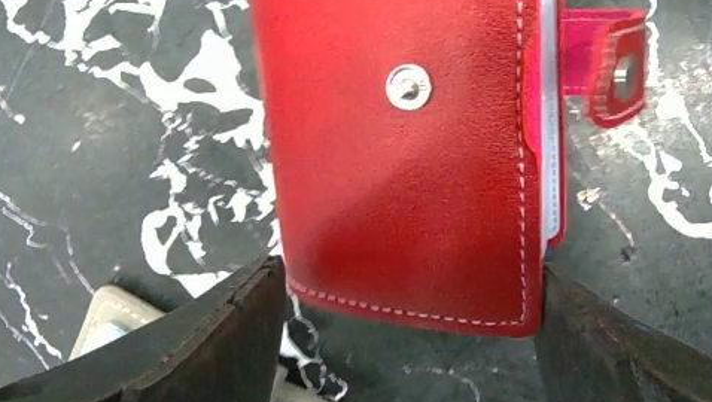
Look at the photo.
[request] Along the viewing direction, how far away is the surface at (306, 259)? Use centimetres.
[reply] 14.9
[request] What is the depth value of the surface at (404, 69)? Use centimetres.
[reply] 12.2
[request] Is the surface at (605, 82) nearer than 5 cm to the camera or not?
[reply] no
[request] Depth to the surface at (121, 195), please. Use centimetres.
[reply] 19.7
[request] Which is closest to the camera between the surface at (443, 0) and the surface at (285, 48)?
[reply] surface at (443, 0)
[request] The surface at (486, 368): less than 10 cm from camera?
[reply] no
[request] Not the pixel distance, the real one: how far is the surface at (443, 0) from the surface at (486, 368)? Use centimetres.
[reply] 12.0
